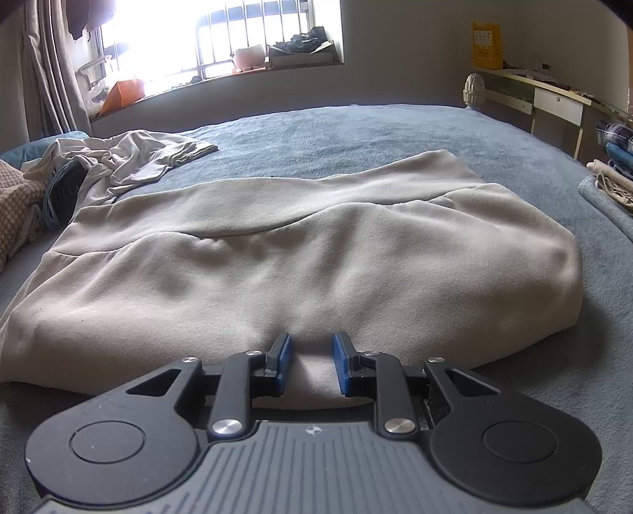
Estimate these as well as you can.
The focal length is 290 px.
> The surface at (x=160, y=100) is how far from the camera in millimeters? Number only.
1162
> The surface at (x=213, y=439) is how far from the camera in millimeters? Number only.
51
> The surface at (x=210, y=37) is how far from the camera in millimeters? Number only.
1480
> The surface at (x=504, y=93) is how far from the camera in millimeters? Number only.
1027
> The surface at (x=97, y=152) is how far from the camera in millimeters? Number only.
426
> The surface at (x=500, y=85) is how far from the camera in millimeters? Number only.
1025
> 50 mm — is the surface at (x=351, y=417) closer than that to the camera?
nope
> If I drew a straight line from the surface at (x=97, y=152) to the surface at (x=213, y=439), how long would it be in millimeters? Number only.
611
